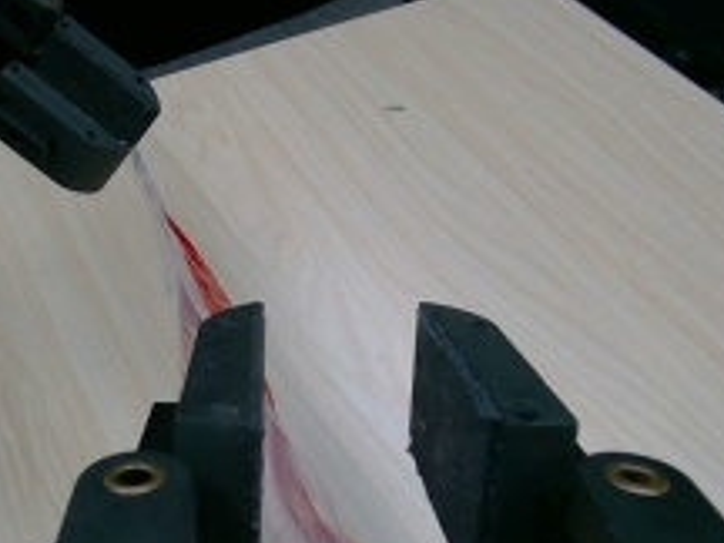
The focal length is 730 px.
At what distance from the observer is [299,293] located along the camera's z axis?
1.353 ft

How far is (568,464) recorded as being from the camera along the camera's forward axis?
0.257 feet

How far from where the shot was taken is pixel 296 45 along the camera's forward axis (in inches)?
22.29

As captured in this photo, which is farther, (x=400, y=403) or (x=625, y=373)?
(x=625, y=373)

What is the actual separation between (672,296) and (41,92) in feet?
1.203

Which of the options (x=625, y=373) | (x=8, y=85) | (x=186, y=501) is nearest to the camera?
(x=186, y=501)

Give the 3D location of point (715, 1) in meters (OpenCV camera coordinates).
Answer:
(0.664, -0.510, 1.504)

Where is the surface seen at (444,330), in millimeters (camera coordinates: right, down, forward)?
(11, 8, 99)

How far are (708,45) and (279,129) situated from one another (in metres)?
1.323

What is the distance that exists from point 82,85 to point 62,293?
0.201 m

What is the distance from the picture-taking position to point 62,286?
39.8 centimetres

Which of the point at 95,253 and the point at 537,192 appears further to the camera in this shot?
the point at 537,192

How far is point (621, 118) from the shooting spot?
0.544 m

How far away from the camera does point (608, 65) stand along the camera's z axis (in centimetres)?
58.5

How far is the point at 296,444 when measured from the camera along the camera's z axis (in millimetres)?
352

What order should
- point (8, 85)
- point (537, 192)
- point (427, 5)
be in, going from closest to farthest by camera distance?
1. point (8, 85)
2. point (537, 192)
3. point (427, 5)

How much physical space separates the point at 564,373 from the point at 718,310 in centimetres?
10.8

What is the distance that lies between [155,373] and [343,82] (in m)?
0.274

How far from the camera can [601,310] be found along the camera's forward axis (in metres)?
0.429

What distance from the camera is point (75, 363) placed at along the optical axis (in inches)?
14.46

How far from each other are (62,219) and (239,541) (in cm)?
40.1

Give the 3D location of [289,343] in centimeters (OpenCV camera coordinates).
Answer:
(-4.0, 3.9, 39.0)

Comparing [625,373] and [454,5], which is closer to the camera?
[625,373]
